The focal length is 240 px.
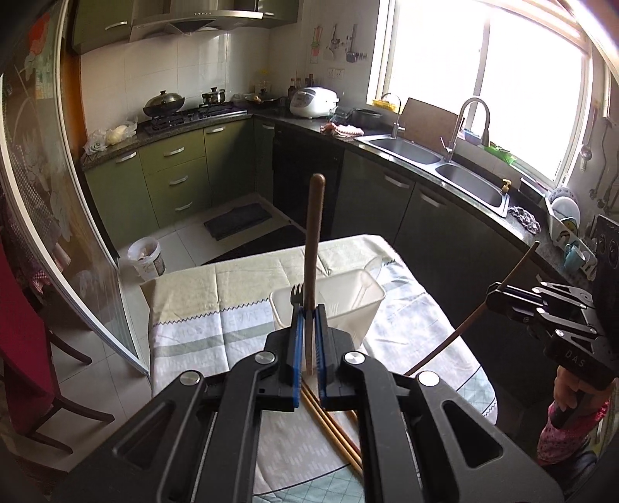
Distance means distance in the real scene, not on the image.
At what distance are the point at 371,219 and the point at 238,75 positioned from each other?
1.822 m

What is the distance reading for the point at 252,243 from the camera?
164.5 centimetres

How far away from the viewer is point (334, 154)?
1.153 m

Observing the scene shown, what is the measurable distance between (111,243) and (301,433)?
177.0 cm

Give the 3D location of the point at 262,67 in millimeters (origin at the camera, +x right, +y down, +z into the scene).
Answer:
(-438, -1796, 1753)

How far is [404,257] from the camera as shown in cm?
110.0

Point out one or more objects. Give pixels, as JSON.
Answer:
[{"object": "window", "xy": [483, 77]}]

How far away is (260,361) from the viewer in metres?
0.078

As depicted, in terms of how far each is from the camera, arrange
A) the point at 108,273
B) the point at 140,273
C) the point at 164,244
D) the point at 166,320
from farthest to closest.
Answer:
the point at 164,244 > the point at 140,273 > the point at 108,273 > the point at 166,320

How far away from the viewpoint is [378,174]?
3.323ft

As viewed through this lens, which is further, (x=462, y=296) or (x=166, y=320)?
(x=462, y=296)

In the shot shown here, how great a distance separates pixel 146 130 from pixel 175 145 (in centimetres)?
31.9

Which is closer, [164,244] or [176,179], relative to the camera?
[176,179]

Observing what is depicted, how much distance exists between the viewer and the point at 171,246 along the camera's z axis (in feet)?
5.125

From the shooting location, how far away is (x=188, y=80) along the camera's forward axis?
1.414 m

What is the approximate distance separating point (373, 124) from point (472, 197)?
34.25 inches

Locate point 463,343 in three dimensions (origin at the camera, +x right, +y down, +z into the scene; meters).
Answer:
(0.339, 0.197, 0.410)

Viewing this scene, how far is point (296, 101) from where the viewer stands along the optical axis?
1362 millimetres
